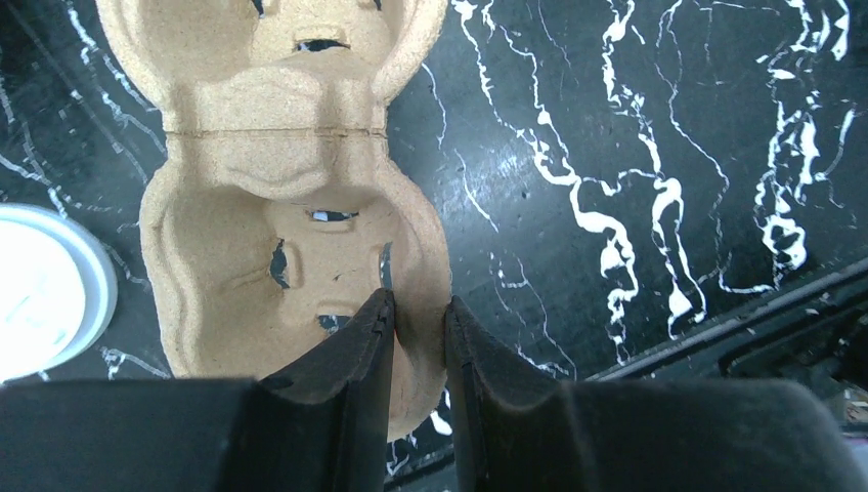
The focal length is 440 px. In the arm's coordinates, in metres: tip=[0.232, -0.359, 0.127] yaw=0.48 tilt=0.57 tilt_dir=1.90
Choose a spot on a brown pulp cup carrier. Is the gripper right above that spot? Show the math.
Brown pulp cup carrier: at (272, 108)
Going straight down, the gripper lands at: (418, 303)
Offset right in the image ≈ -0.043 m
Offset up in the image ≈ 0.063 m
Image right, in the arm's axes = (cos(yaw), sin(yaw)) = (cos(0.48), sin(0.48)) = (0.887, 0.462)
Image up, in the arm's axes = (-sin(yaw), cos(yaw)) = (-0.462, 0.887)
Move = offset right × image right + offset up × image up = -0.043 × (0.887, 0.462) + 0.063 × (-0.462, 0.887) = (-0.067, 0.036) m
Goal = tip + move = (0.232, -0.359) + (-0.067, 0.036) = (0.165, -0.323) m
Length of the move = √((-0.067)² + 0.036²) = 0.076 m
Lined up (within 0.02 m)? 0.076 ≥ 0.02, so no
